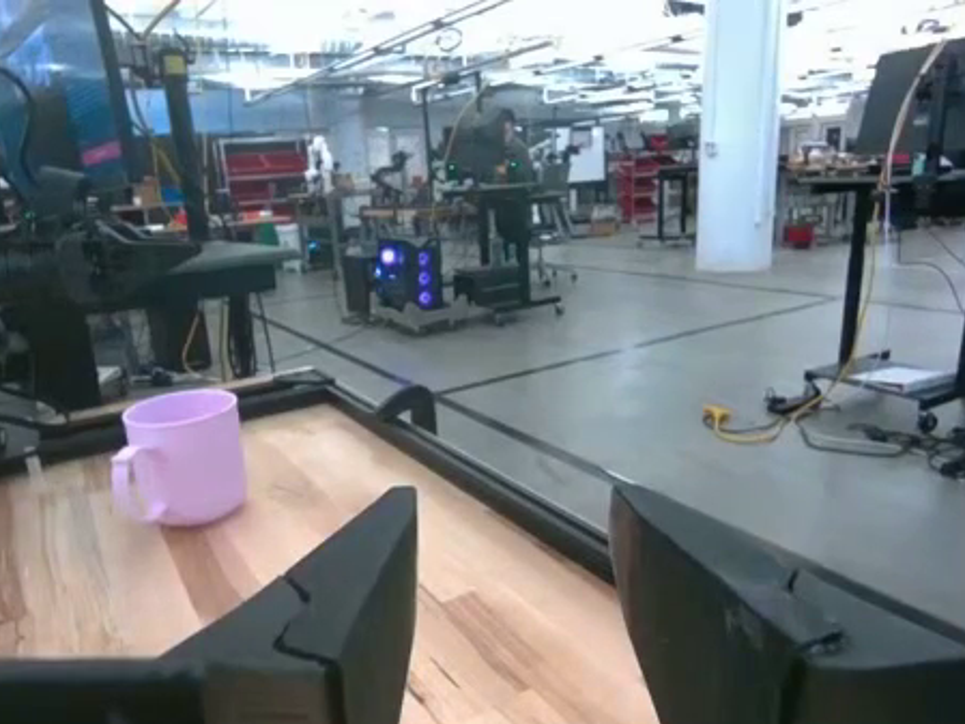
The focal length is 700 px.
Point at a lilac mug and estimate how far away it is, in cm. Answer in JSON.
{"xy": [190, 456], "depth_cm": 52.0}
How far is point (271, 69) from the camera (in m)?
5.296
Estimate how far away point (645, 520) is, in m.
0.096
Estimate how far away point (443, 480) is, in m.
0.605
